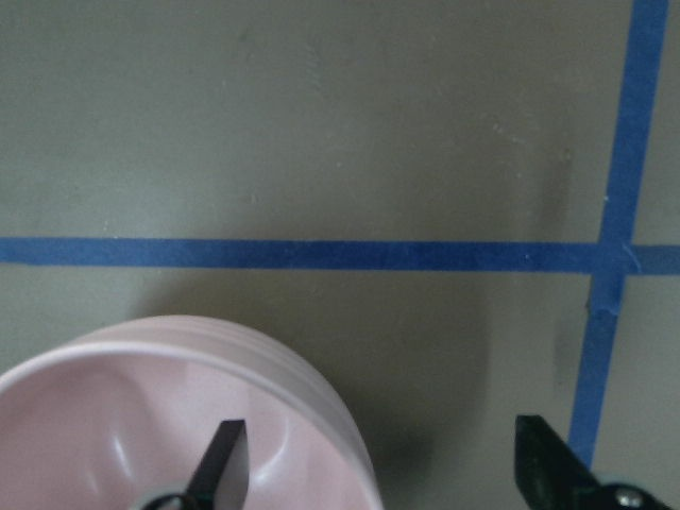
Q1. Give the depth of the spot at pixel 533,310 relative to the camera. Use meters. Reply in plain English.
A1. The camera's distance to the spot at pixel 533,310 comes out to 0.161 m.

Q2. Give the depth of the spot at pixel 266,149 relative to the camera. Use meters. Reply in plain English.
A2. The camera's distance to the spot at pixel 266,149 comes out to 0.151 m.

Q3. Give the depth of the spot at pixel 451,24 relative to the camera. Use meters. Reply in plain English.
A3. The camera's distance to the spot at pixel 451,24 comes out to 0.137 m.

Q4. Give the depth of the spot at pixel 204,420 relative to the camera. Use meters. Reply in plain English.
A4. The camera's distance to the spot at pixel 204,420 comes out to 0.179 m.

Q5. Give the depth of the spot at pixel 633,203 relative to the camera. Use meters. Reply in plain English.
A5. The camera's distance to the spot at pixel 633,203 comes out to 0.149 m.

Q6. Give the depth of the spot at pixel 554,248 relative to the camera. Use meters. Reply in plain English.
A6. The camera's distance to the spot at pixel 554,248 comes out to 0.155 m.

